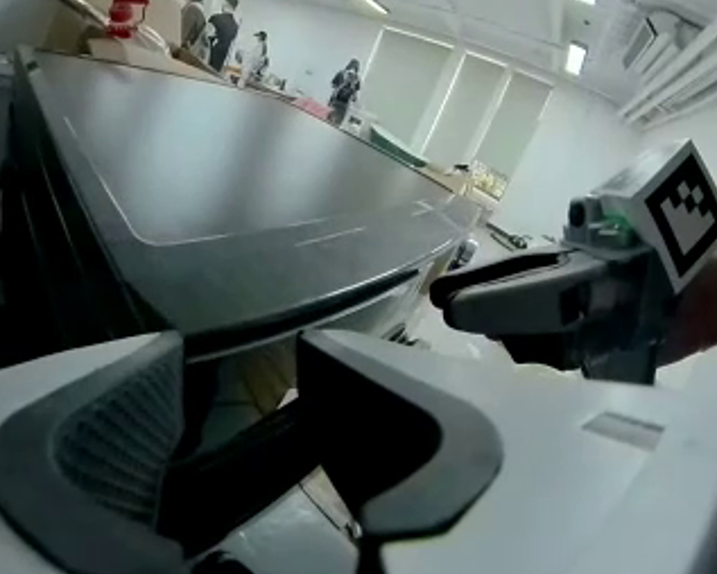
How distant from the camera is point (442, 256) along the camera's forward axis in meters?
0.332

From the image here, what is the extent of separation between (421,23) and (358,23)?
1.137 m

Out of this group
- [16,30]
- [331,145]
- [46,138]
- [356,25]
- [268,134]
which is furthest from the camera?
[356,25]

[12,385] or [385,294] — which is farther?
[385,294]

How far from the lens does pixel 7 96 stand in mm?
457

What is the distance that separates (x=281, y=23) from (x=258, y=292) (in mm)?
6879

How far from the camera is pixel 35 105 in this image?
169mm

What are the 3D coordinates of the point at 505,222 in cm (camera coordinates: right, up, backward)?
(242.6, 92.8, -573.1)

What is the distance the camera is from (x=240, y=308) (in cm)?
14.0

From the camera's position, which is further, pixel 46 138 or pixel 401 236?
pixel 401 236

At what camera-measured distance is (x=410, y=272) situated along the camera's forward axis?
26.8cm

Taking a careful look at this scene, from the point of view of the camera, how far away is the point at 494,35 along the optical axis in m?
4.378

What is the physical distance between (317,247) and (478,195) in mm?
6214

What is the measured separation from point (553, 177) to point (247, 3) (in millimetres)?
6318

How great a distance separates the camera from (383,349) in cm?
10.7

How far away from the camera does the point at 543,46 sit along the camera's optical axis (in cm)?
400.6

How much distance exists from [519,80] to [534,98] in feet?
1.308

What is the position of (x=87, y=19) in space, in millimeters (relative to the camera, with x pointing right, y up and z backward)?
(-620, 613, -456)

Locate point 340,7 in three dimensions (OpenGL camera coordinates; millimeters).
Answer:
(21, 4866, -4839)

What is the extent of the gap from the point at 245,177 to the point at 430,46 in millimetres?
6419

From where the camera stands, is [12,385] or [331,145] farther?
[331,145]

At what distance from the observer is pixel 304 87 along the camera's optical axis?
541.5 centimetres

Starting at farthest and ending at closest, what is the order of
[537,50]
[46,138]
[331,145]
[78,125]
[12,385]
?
[537,50], [331,145], [78,125], [46,138], [12,385]
